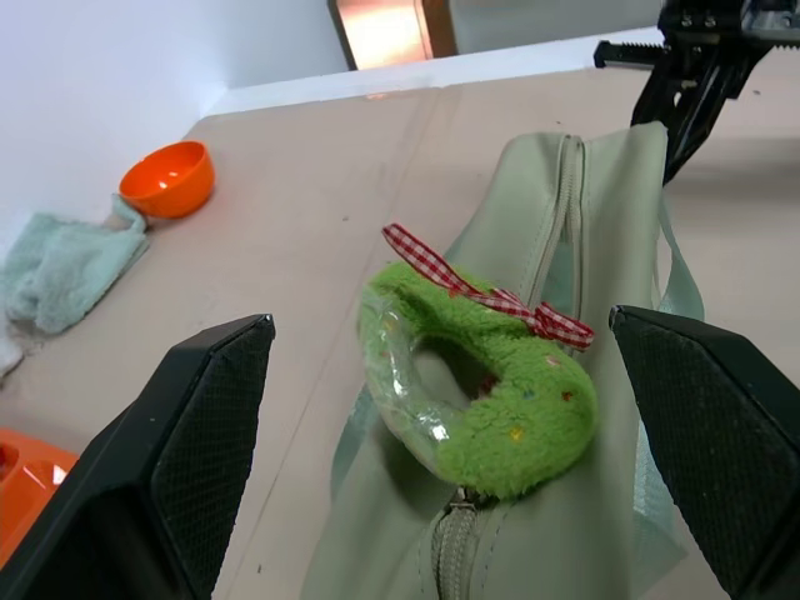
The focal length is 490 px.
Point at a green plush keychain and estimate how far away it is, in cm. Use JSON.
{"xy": [523, 431], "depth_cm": 11.9}
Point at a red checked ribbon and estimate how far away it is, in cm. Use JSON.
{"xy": [545, 321], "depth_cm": 14.0}
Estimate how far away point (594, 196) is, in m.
0.20
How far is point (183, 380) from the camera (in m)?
0.07
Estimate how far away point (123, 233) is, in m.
0.52
